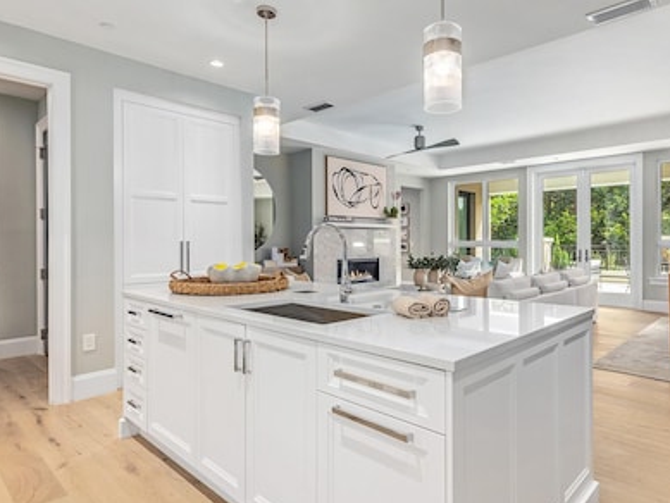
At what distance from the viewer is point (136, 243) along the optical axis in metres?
3.83

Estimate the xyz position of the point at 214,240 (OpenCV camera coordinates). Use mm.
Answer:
(-1062, -104, 4286)

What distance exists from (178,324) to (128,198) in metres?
1.92

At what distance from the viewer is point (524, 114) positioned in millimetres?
5959

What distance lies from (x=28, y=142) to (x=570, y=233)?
25.8 ft

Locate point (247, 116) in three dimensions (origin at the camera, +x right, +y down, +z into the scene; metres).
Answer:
(-0.82, -1.30, 4.50)

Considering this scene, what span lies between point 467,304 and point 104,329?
2888 millimetres

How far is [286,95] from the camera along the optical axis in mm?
4577

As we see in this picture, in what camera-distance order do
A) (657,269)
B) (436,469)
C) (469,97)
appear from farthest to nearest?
(657,269), (469,97), (436,469)

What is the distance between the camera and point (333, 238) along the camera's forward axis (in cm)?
761

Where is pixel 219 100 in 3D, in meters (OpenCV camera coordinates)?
(-1.03, -1.38, 4.31)

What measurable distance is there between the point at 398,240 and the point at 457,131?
92.9 inches

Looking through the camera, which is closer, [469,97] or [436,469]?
[436,469]

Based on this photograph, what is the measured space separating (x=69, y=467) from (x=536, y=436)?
2289mm

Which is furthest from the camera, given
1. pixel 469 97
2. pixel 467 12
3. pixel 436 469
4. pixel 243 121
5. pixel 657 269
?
pixel 657 269

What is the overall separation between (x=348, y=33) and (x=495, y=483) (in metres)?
2.92

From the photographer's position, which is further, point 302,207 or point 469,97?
point 302,207

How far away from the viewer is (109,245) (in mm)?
3690

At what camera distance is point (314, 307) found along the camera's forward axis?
7.22 ft

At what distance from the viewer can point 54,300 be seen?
3.46 m

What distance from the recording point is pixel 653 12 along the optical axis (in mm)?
3107

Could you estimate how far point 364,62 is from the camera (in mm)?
3702

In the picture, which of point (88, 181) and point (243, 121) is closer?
point (88, 181)
